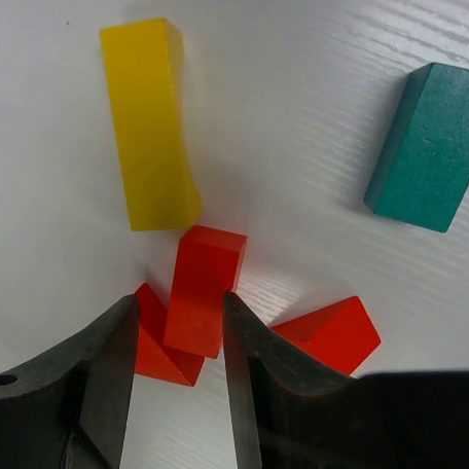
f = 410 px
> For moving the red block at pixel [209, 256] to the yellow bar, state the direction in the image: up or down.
up
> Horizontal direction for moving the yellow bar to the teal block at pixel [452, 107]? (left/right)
right
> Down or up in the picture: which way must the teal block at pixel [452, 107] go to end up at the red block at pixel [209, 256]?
down
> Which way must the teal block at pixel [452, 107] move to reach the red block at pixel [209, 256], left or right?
left
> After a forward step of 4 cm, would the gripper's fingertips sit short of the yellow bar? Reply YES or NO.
YES
